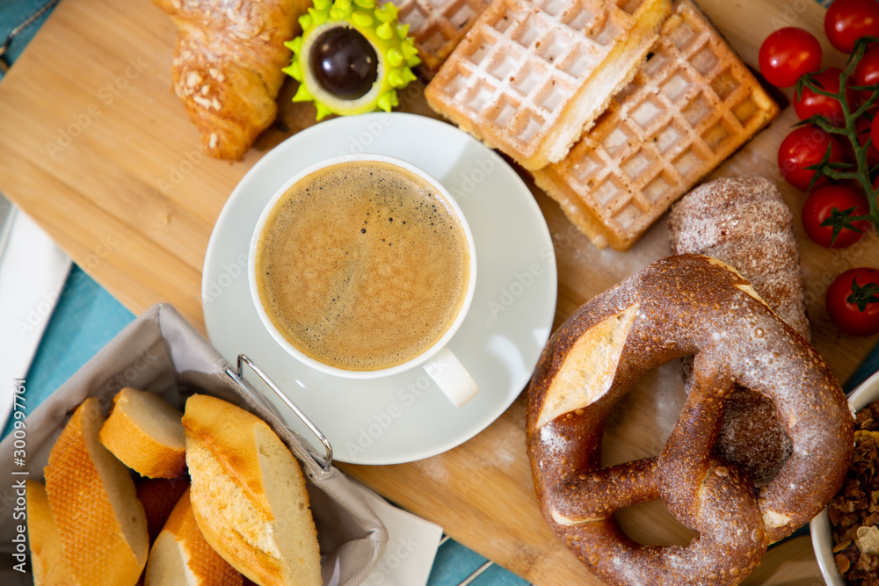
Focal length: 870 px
* **direct distance the white coffee cup at pixel (x=427, y=358)–the metal basket clip at pixel (x=288, y=403) (centimeters):** 6.0
* **the bread slice at pixel (x=146, y=434) distance to camera (centimeters):** 34.5
* **the white saucer camera depth (centimeters):** 39.3
* **d(the white saucer at pixel (x=475, y=343), the floured bread roll at pixel (x=771, y=273)) (centimeters):** 13.0
